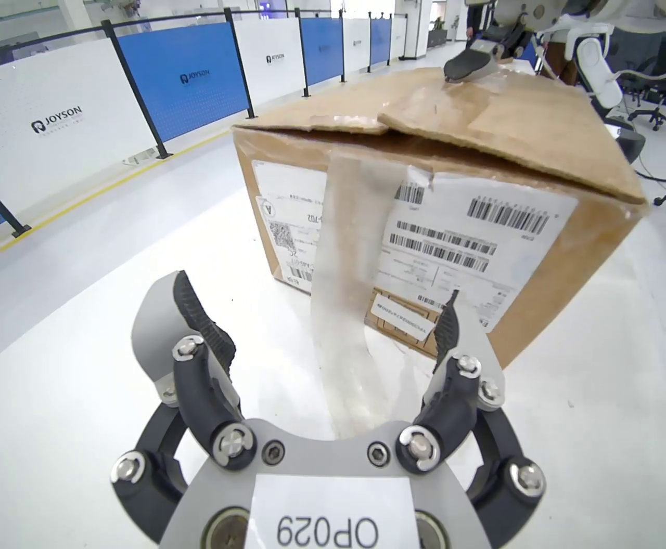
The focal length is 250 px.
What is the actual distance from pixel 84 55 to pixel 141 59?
48.1 cm

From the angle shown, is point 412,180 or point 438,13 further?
point 438,13

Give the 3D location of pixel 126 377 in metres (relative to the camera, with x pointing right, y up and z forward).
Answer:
(-0.177, -0.087, 0.215)

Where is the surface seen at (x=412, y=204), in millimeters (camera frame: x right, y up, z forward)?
(49, 43, 137)

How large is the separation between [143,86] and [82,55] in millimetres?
517

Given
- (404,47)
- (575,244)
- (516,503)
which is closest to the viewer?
(516,503)

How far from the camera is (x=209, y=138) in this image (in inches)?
114.25

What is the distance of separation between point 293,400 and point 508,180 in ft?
0.64

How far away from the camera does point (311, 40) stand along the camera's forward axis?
3677 millimetres

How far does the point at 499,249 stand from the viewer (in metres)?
0.12

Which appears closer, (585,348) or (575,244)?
(575,244)

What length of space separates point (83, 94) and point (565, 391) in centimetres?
316.9

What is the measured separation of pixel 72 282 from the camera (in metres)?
1.28

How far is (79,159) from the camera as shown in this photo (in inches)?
77.92

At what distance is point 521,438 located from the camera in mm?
169

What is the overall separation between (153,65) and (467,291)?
334.5 cm

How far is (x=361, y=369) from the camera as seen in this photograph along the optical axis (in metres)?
0.21

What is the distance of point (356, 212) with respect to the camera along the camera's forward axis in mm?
157

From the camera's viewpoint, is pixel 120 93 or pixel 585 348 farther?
pixel 120 93

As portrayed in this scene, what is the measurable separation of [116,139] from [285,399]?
3.07m

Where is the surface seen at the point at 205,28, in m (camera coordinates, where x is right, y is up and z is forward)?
(-1.234, 2.648, 2.405)

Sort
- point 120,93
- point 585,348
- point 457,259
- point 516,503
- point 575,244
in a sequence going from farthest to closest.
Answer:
point 120,93 > point 585,348 > point 457,259 > point 575,244 > point 516,503

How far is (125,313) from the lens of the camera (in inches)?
10.57
